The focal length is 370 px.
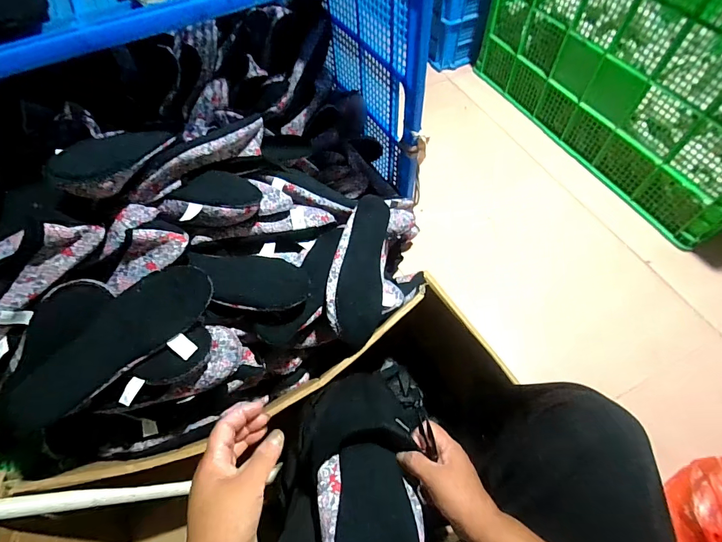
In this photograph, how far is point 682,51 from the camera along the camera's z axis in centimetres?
150.1

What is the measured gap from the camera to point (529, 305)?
1.584 meters

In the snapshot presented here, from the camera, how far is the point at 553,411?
445 millimetres

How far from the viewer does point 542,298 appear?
1.522 m

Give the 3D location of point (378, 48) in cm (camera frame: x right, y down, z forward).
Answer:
(3.9, -49.8, 83.0)

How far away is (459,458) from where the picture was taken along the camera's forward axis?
0.413 metres

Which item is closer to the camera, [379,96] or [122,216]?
[122,216]

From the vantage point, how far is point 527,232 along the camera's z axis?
149.6 centimetres

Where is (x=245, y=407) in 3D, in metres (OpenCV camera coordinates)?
(-0.116, 0.138, 0.373)

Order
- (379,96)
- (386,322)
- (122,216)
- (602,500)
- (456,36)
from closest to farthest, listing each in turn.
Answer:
(602,500)
(122,216)
(386,322)
(379,96)
(456,36)

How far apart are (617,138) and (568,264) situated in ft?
1.461

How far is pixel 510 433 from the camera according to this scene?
0.464 m

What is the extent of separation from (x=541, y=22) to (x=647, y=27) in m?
0.403

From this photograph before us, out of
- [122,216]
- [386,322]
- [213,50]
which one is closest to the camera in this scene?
[122,216]

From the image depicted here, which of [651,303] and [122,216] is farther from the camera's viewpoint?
[651,303]

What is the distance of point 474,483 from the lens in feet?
1.308

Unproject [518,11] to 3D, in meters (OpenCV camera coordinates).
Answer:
(0.549, -0.906, 1.295)

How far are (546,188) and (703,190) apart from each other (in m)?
0.446

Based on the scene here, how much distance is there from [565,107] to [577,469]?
48.75 inches

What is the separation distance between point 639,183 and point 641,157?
77 millimetres

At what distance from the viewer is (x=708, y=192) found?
3.207ft

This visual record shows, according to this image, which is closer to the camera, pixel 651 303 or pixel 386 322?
pixel 386 322

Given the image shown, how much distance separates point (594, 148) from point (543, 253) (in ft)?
1.361
